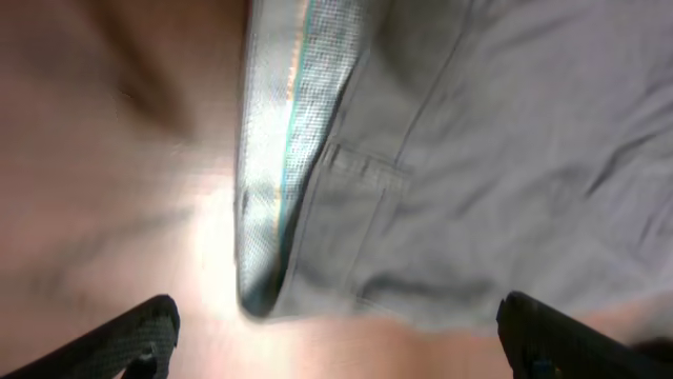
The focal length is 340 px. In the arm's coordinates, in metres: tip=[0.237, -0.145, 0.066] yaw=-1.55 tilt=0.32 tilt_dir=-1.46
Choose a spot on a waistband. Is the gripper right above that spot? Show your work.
Waistband: pixel (279, 158)
Where the gripper would land: (285, 196)
Offset right in the image ≈ -0.002 m
Offset up in the image ≈ 0.020 m
Image right, in the arm's axes = (cos(yaw), sin(yaw)) = (cos(-1.55), sin(-1.55)) = (0.021, -1.000)
Image up, in the arm's axes = (-sin(yaw), cos(yaw)) = (1.000, 0.021)
Move = offset right × image right + offset up × image up = -0.002 × (0.021, -1.000) + 0.020 × (1.000, 0.021) = (0.020, 0.002) m
New position = tip + move = (0.237, -0.145) + (0.020, 0.002) = (0.257, -0.143) m
Length of the move = √(0.020² + 0.002²) = 0.02010 m
Lined up (within 0.02 m)? 0.02010 ≥ 0.02, so no
